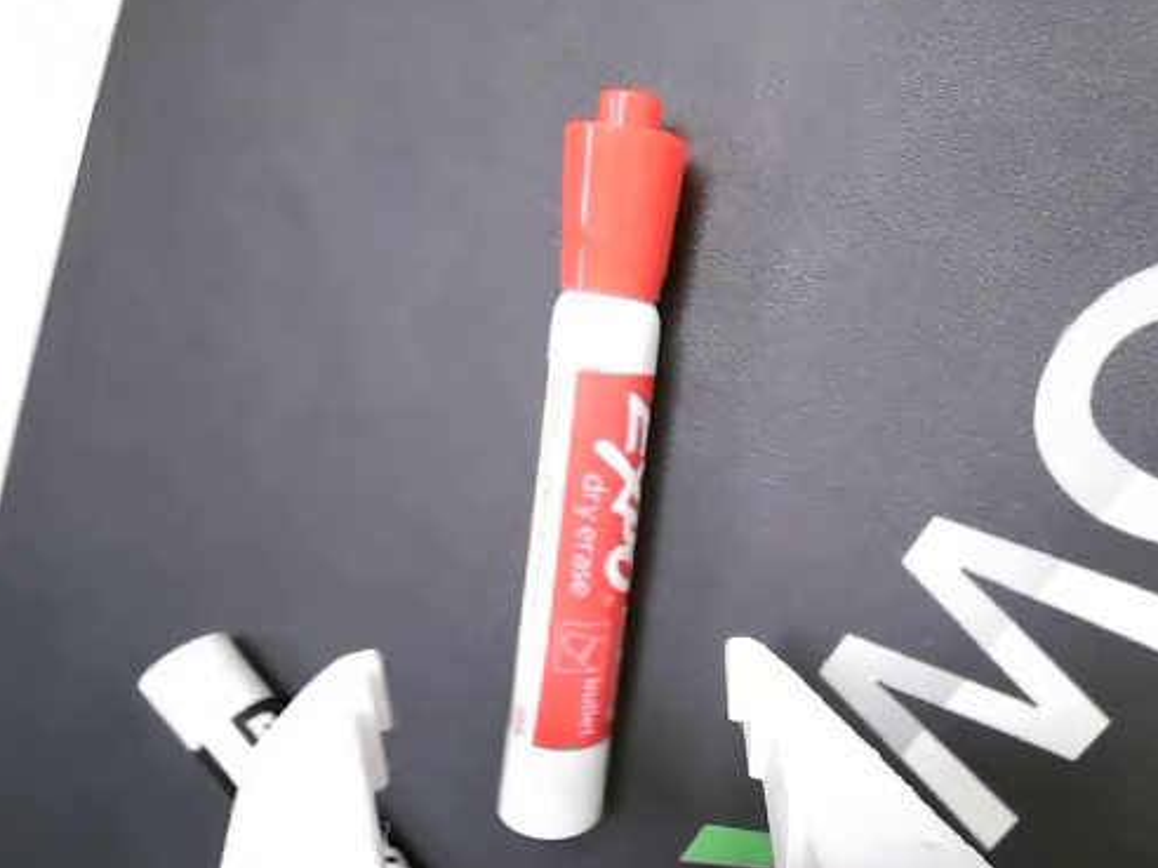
Operator: What's the span of the red marker along its longest direction?
Options: 16 centimeters | 9 centimeters | 26 centimeters
Robot: 16 centimeters
Operator: Would the red marker make it through a 1 centimeter-wide passage?
Options: Yes | No
Robot: No
